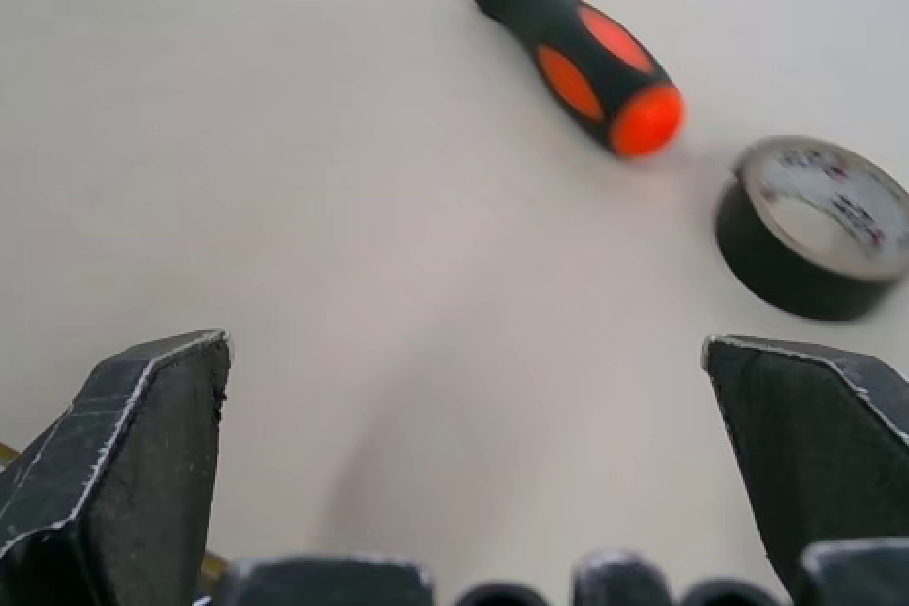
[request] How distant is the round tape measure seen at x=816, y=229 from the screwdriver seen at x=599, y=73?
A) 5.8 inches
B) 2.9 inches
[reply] B
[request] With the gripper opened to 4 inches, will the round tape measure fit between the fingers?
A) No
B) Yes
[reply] B
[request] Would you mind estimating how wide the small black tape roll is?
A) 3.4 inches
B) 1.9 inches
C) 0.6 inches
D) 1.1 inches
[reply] B
